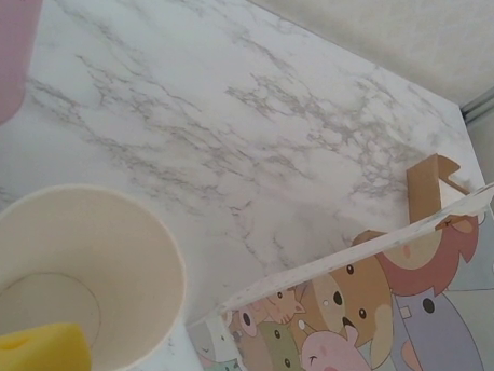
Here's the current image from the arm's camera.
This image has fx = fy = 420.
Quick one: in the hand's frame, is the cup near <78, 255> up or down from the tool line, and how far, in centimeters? It's 6.7 centimeters down in the gripper's frame.
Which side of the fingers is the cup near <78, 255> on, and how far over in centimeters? 13.1 centimeters left, approximately.
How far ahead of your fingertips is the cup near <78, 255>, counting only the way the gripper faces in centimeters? Approx. 13.3 centimeters.
